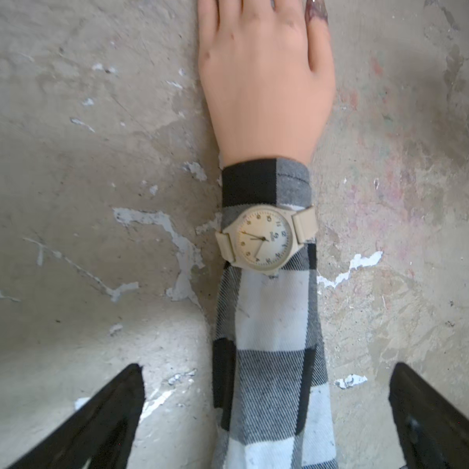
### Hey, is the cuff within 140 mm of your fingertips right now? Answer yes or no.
Yes

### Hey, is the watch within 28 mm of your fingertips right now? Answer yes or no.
No

